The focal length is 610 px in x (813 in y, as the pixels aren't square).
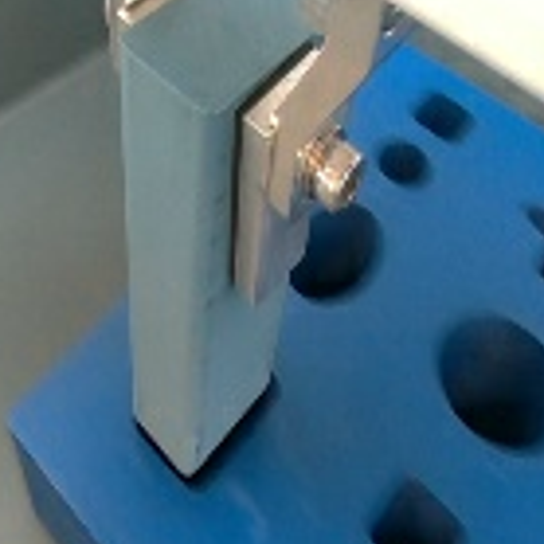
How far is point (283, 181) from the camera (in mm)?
119

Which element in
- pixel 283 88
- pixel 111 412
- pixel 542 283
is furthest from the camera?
pixel 542 283

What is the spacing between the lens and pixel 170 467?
0.597 ft

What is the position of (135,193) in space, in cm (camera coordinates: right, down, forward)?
(-3.1, -1.3, 13.7)

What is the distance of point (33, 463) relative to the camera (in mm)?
180

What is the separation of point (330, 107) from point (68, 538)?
0.145 metres

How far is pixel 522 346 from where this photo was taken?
0.232 meters

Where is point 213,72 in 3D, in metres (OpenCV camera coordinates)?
(-0.011, -0.028, 0.118)

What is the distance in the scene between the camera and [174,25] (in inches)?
4.88

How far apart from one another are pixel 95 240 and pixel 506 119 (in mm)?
190

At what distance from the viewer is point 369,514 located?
0.184 m

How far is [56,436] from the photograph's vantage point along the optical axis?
0.182 m

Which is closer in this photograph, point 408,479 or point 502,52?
point 502,52

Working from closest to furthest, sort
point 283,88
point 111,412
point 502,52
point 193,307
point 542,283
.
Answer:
1. point 502,52
2. point 283,88
3. point 193,307
4. point 111,412
5. point 542,283

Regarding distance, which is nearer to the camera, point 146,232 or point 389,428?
point 146,232

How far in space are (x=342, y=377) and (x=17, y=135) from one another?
0.214 m

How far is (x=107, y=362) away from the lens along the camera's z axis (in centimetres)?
19.8

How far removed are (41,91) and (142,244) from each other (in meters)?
0.232

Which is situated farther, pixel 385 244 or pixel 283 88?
pixel 385 244

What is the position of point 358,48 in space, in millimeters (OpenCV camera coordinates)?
(13, -25, 99)

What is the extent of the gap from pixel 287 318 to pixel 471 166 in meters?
0.103

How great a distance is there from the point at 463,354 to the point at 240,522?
0.348 ft

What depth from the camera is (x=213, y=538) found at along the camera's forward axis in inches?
6.79
